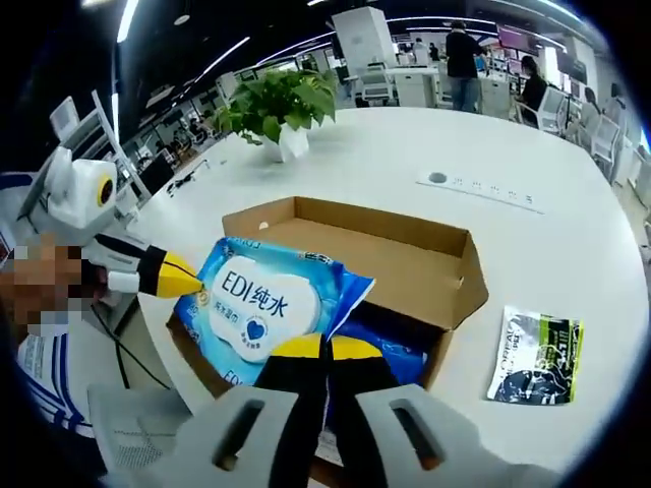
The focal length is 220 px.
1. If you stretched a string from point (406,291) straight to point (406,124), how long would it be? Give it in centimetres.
67.9
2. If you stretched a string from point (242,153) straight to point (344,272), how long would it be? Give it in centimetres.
99.4
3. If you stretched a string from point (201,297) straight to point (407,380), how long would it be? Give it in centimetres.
20.1
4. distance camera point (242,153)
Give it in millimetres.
923
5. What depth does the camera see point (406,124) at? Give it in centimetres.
64.1
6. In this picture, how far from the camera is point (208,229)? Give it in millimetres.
519
